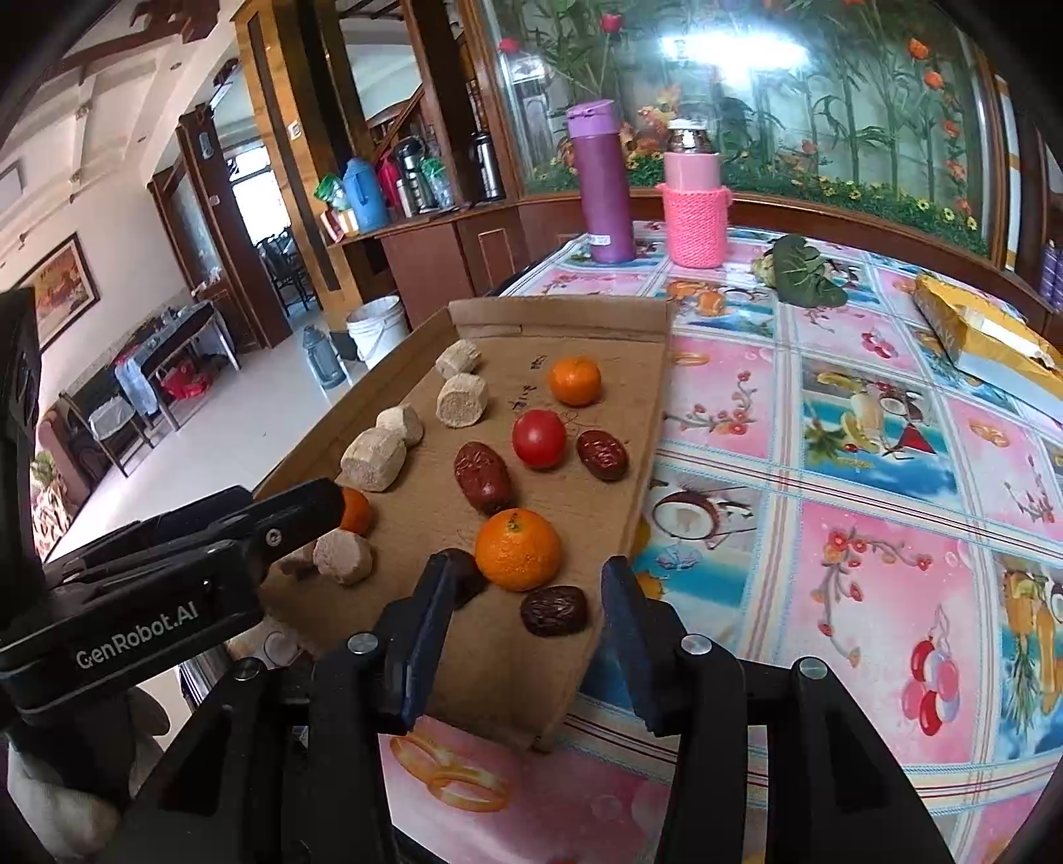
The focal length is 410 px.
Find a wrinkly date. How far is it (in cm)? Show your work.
Location: (553, 610)
Opposite edges: (520, 615), (589, 608)
Size in the image = sqrt((589 - 520)^2 + (615 - 608)^2) = 69 px
True size ≈ 2.7 cm
Distance = focal length * true size / size in the image = 410 * 2.7 / 69 = 16.0 cm
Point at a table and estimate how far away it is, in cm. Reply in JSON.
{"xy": [864, 413], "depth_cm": 20.6}
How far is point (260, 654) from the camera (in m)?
0.165
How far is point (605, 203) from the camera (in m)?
0.427
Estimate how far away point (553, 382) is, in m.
0.253
